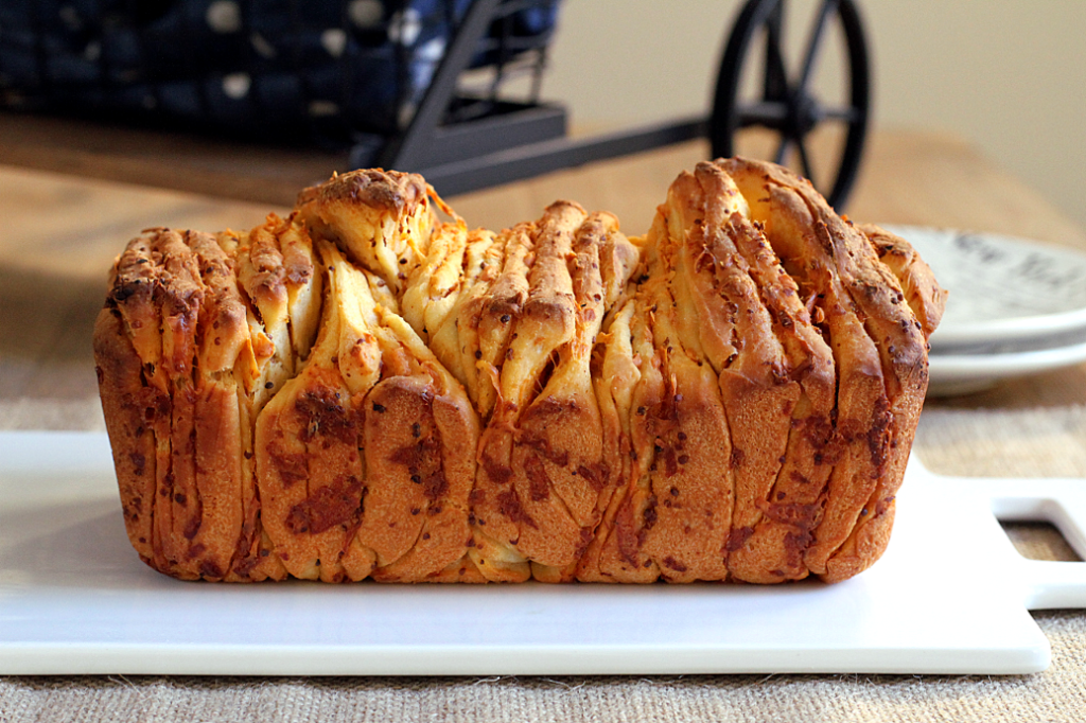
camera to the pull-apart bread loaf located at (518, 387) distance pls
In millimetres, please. The depth is 515 mm.
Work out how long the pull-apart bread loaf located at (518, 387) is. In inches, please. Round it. 9 in.
